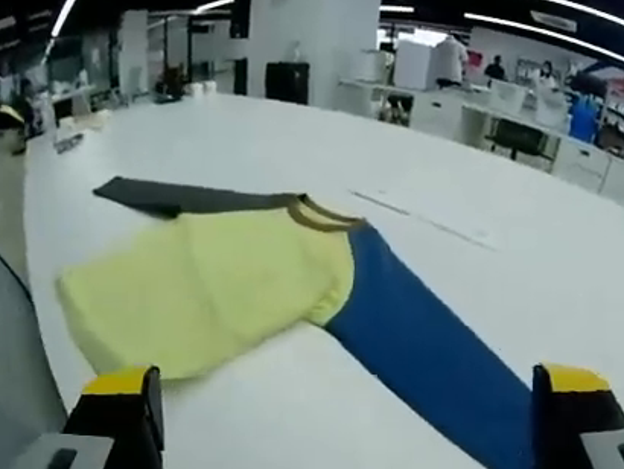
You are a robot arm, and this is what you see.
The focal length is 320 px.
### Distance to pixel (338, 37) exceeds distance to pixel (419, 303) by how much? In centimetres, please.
236 centimetres

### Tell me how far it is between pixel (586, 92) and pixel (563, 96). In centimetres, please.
372 centimetres

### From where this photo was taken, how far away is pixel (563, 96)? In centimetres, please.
159 centimetres

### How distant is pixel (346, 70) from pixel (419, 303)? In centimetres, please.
315 centimetres

